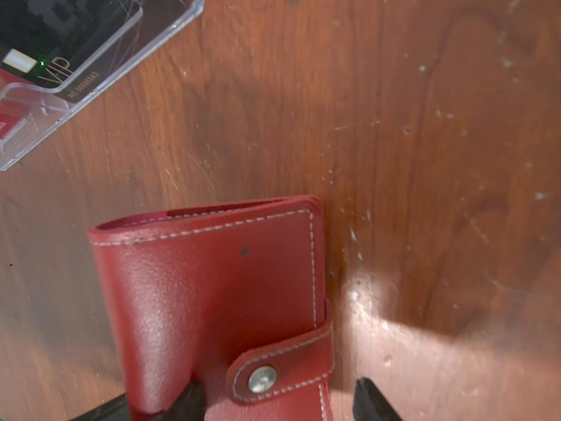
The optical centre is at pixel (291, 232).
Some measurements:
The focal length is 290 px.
Tell me where the metal snap stud is, measured from the fingertips: x, y, z in cm, camera axes x right, y down, z forward. Answer: -0.4, -0.7, -0.1
